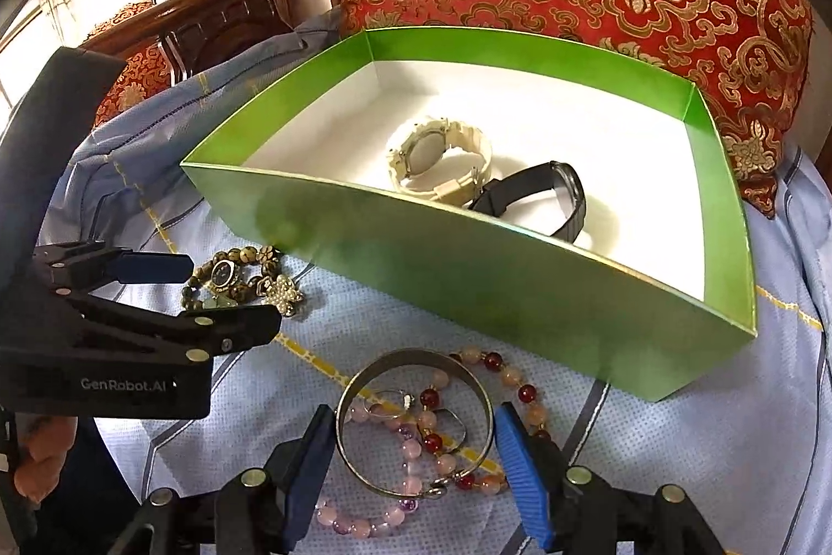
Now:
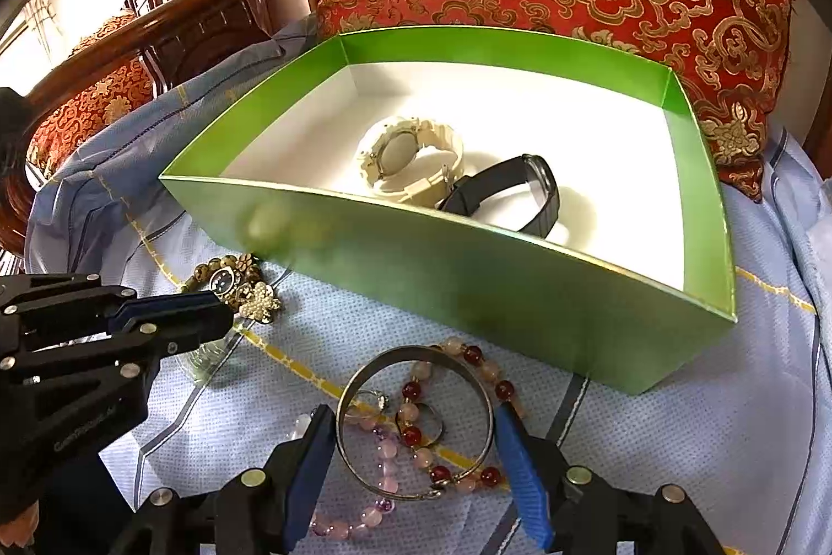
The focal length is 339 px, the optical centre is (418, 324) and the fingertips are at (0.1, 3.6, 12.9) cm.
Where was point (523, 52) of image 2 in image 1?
[550, 59]
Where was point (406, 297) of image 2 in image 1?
[432, 297]
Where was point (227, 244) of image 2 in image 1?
[247, 235]
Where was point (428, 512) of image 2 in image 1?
[450, 512]
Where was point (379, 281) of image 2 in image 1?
[405, 279]
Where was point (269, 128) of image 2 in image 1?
[293, 120]
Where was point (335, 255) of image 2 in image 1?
[360, 251]
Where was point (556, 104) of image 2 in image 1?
[581, 112]
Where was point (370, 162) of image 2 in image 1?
[399, 160]
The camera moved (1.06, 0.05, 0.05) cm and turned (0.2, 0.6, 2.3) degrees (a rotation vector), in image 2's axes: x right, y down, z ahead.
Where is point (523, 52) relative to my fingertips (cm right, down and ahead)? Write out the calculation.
Same point in image 1: (550, 59)
Lens distortion: too large to triangulate
Depth by eye ~ 17.7 cm
Right of the camera ~ 7.5 cm
Down from the camera ~ -19.6 cm
Offset = (right, down, depth) - fingertips = (7.5, -19.6, 17.7) - (0.1, 3.6, 12.9) = (7.4, -23.2, 4.8) cm
Between the fingers? no
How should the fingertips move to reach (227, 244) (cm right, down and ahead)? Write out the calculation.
Same point in image 1: (247, 235)
Lens distortion: too large to triangulate
Depth by eye ~ 19.6 cm
Right of the camera ~ -12.7 cm
Down from the camera ~ -5.3 cm
Offset = (right, down, depth) - fingertips = (-12.7, -5.3, 19.6) - (0.1, 3.6, 12.9) = (-12.8, -8.9, 6.7) cm
Between the fingers? no
